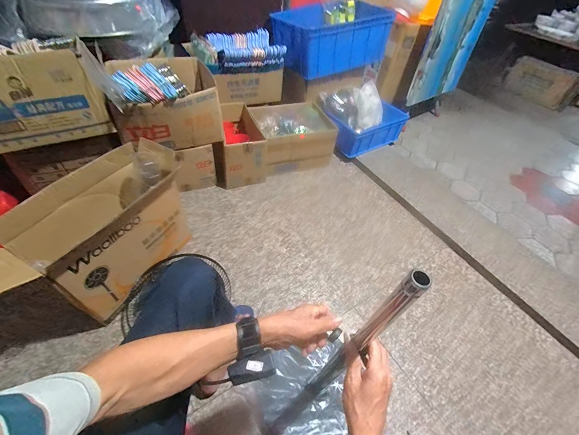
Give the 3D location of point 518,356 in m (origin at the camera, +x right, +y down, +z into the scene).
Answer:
(0.802, 0.487, 0.920)

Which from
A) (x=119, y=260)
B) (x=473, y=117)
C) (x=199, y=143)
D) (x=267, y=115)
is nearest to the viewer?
(x=119, y=260)

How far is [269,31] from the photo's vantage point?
4.470 feet

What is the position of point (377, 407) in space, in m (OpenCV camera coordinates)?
(0.124, 0.267, 0.369)

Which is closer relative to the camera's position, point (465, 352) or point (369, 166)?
point (465, 352)

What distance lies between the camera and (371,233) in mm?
1230

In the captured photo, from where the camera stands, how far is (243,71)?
4.128ft

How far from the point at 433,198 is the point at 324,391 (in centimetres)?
102.8

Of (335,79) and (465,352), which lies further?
(335,79)

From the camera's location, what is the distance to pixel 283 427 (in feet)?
2.30

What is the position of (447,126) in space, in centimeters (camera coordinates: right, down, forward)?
(115.3, -66.7, 191.7)

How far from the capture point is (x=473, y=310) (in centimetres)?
102.2

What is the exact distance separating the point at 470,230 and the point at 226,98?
132.8 centimetres

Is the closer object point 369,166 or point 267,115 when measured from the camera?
point 267,115

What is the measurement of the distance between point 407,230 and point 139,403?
3.925ft

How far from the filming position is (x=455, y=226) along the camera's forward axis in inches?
48.17

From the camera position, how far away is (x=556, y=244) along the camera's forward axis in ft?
4.24

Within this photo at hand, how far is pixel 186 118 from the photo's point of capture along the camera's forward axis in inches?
39.09

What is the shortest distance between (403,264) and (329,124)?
0.78m

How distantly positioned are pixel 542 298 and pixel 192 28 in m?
2.06

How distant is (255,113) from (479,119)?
5.845 ft

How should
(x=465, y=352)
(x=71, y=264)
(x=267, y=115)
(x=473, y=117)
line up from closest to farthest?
(x=71, y=264)
(x=465, y=352)
(x=267, y=115)
(x=473, y=117)

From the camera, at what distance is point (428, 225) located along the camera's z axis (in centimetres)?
127.1
